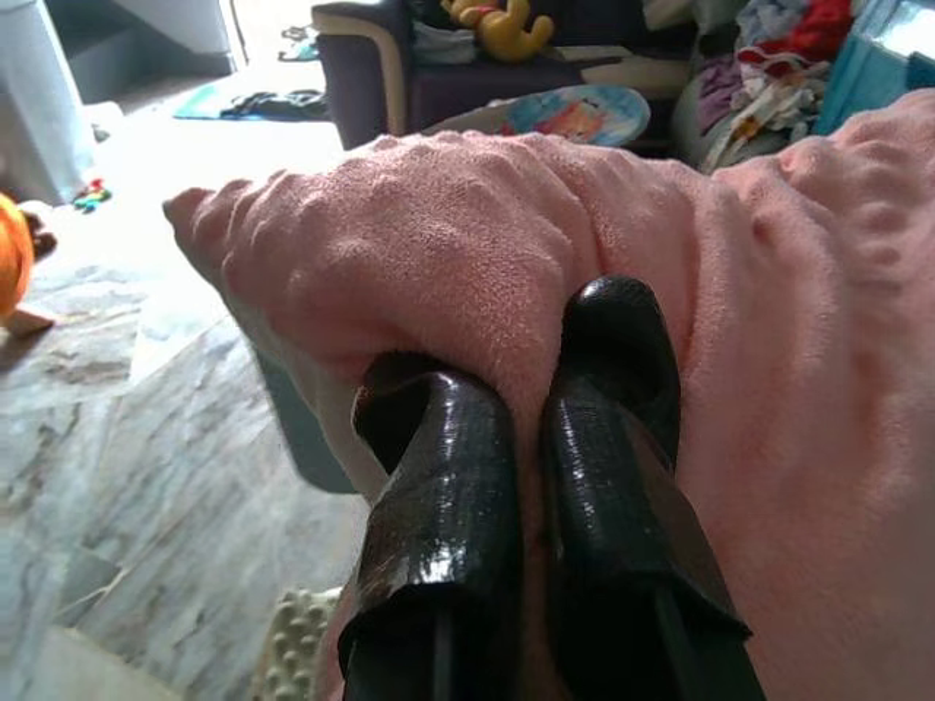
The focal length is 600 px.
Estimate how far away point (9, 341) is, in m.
1.306
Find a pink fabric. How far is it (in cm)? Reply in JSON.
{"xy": [446, 247], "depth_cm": 9.0}
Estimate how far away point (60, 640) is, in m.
0.852
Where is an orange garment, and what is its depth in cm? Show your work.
Location: (15, 230)
Opposite edges: (16, 206), (16, 304)
Size in pixels = 304 - 206 = 98 px
True size ≈ 20.1 cm
Distance = focal length · true size / size in pixels = 600 · 20.1 / 98 = 123.1 cm
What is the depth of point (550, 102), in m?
1.520
